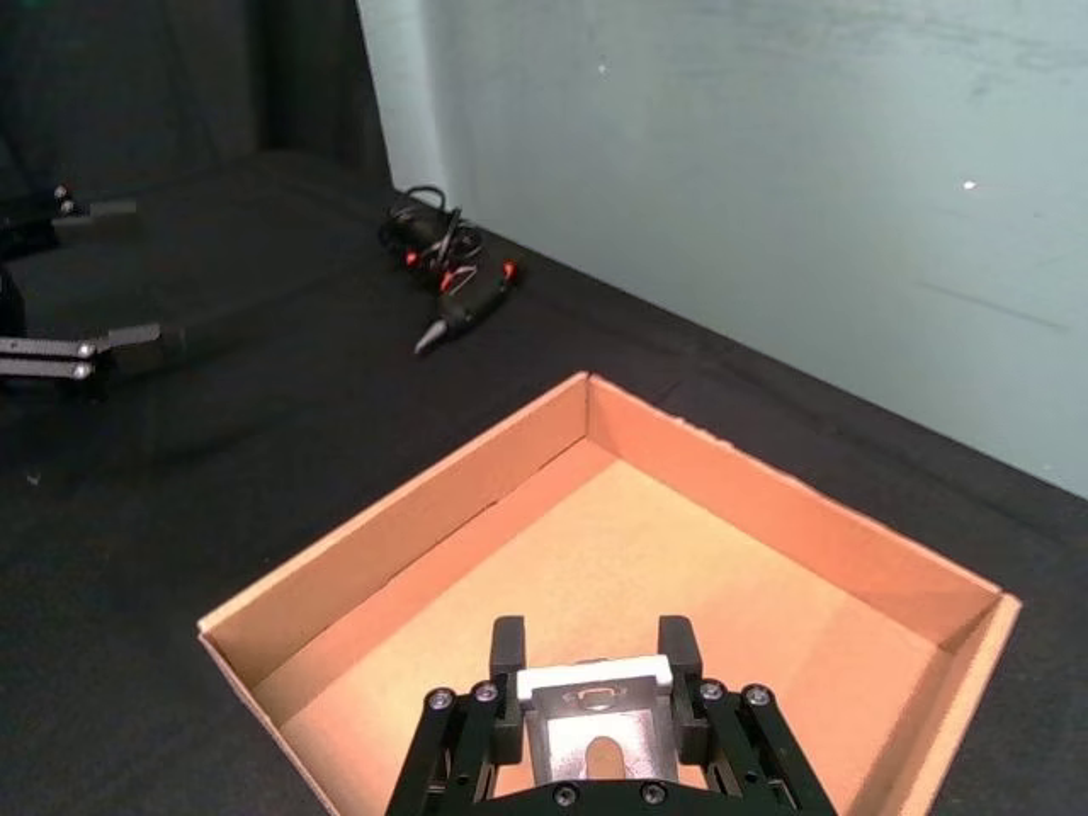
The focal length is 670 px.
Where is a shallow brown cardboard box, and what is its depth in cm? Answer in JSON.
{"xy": [595, 517], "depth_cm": 31.3}
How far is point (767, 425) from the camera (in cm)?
36.4
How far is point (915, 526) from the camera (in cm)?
31.0
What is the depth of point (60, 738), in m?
0.234
